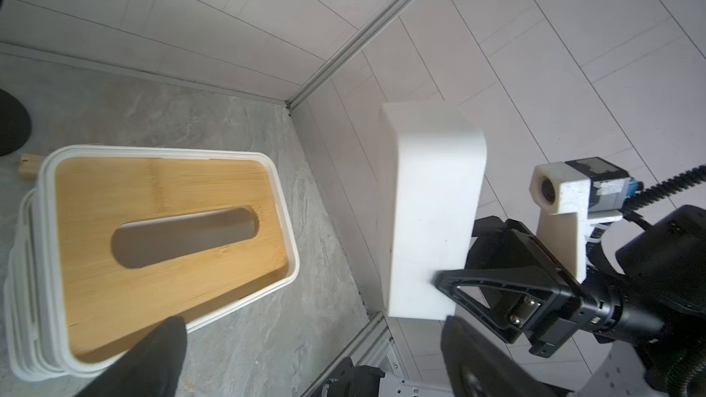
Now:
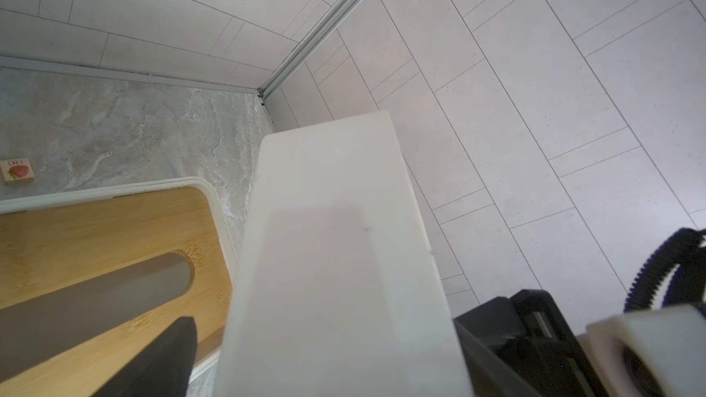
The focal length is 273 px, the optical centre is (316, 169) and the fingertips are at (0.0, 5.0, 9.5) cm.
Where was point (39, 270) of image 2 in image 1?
[169, 198]
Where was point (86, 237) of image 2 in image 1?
[194, 183]
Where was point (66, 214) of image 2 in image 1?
[183, 165]
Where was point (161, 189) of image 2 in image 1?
[237, 159]
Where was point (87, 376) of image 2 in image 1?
[196, 276]
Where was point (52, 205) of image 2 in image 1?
[175, 157]
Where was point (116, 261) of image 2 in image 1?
[211, 204]
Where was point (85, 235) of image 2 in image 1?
[193, 181]
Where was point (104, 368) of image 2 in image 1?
[205, 274]
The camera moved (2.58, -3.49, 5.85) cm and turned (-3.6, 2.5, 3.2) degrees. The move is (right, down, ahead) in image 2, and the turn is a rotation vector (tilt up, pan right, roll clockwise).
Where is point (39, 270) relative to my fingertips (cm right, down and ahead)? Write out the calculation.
Match in image 1: (169, 198)
Lens distortion: small
Corrected for the turn = (169, 198) rotated by (3.6, -2.5, -3.2) degrees = (156, 190)
Shift in x = 156 − 39 = 117 px
Pixels from centre = 156 − 316 = -160 px
Depth = (focal length × move right − pixels from centre × move ahead) / shift = (273 × 2.58 − (-160) × 5.85) / 117 = (704.34 − (-936)) / 117 = 1640.34 / 117 = 14.0 cm
Right of the camera ≈ -14.3 cm
Down from the camera ≈ 4.8 cm
From the fingertips = (right, down, depth) − fingertips = (-14.3, 4.8, 14.0) − (0.0, 5.0, 9.5) = (-14.3, -0.2, 4.5) cm
Would closing now pinch that exact spot? no
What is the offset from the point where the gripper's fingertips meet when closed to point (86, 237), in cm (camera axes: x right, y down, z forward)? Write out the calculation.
Match in image 1: (194, 183)
Lens distortion: small
Corrected for the turn = (194, 183) rotated by (3.6, -2.5, -3.2) degrees = (180, 173)
Shift in x = 180 − 86 = 94 px
Pixels from centre = 180 − 316 = -136 px
Depth = (focal length × move right − pixels from centre × move ahead) / shift = (273 × 2.58 − (-136) × 5.85) / 94 = (704.34 − (-795.6)) / 94 = 1499.94 / 94 = 16.0 cm
Right of the camera ≈ -13.5 cm
Down from the camera ≈ 3.7 cm
From the fingertips = (right, down, depth) − fingertips = (-13.5, 3.7, 16.0) − (0.0, 5.0, 9.5) = (-13.5, -1.3, 6.5) cm
Would closing now pinch that exact spot? no
